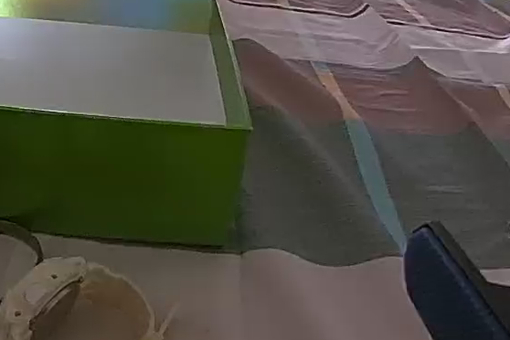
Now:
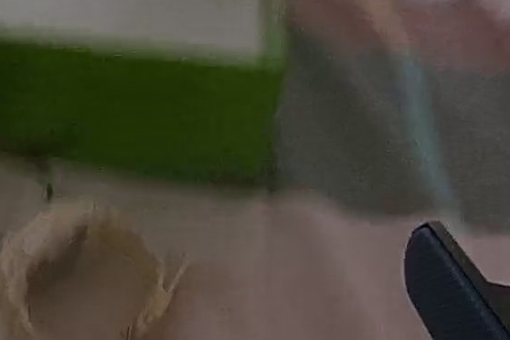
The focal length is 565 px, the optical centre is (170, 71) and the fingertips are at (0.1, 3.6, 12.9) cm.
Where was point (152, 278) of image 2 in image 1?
[143, 323]
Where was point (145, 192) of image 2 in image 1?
[127, 254]
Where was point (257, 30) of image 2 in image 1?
[221, 101]
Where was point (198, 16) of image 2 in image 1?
[166, 90]
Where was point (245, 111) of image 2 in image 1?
[213, 177]
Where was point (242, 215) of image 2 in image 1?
[217, 272]
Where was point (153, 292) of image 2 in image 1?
[145, 335]
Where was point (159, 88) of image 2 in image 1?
[137, 152]
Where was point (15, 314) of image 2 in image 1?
out of view
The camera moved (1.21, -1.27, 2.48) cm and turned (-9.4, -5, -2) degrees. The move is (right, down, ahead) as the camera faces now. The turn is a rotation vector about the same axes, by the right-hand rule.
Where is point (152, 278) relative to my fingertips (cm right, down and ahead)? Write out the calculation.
In image 1: (143, 323)
Lens distortion: too large to triangulate
Depth ≈ 21.1 cm
Right of the camera ≈ -0.7 cm
Down from the camera ≈ 8.1 cm
From the fingertips = (right, down, depth) - fingertips = (-0.7, 8.1, 21.1) - (0.1, 3.6, 12.9) = (-0.8, 4.5, 8.2) cm
Between the fingers? no
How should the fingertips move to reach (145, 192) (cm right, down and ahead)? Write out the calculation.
In image 1: (127, 254)
Lens distortion: too large to triangulate
Depth ≈ 26.1 cm
Right of the camera = (x - centre x) * depth / focal length = (145 - 170) * 26.1 / 565 = -1.2 cm
Down from the camera = (y - centre y) * depth / focal length = (192 - 71) * 26.1 / 565 = 5.6 cm
From the fingertips = (right, down, depth) - fingertips = (-1.2, 5.6, 26.1) - (0.1, 3.6, 12.9) = (-1.3, 2.0, 13.2) cm
Between the fingers? no
